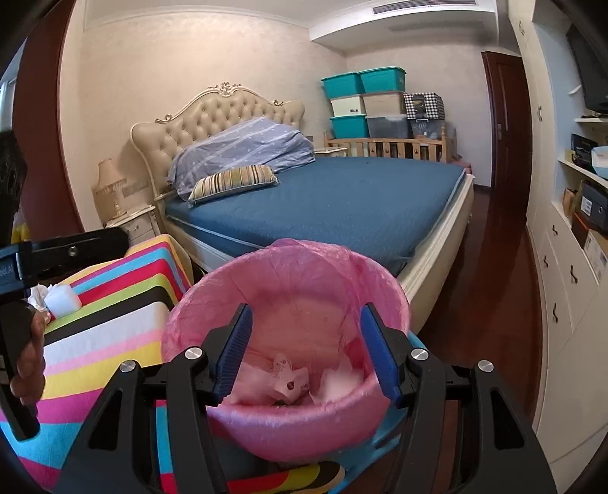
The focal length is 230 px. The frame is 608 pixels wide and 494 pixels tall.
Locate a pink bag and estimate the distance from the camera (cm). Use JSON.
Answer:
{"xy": [289, 277], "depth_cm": 31.3}

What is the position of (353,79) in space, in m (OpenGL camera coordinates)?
(0.625, 2.259, -2.438)

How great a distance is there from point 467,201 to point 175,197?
7.124ft

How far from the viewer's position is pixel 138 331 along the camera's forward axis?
22.0cm

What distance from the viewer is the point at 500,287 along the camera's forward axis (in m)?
1.06

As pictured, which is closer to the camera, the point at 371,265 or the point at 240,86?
the point at 371,265

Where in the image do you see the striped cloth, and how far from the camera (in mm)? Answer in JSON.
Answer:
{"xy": [114, 323], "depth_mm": 231}

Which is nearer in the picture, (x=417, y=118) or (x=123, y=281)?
(x=123, y=281)

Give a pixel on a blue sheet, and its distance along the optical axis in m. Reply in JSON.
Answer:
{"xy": [334, 198], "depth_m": 0.972}

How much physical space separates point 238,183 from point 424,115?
2.28 metres

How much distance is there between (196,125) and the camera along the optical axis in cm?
175.9

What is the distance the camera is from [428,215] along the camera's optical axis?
0.74 metres

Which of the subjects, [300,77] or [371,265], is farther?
[300,77]

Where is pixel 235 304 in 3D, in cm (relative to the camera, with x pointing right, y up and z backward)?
(-9.0, -6.9, -28.5)

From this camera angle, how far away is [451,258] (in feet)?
2.89

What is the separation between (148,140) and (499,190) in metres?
4.06

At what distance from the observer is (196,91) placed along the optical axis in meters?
1.72

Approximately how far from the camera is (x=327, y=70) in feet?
9.32

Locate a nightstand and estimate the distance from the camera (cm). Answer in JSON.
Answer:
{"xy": [132, 224], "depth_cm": 137.9}

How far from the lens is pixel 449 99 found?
2.34 m

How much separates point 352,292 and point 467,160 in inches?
140.56
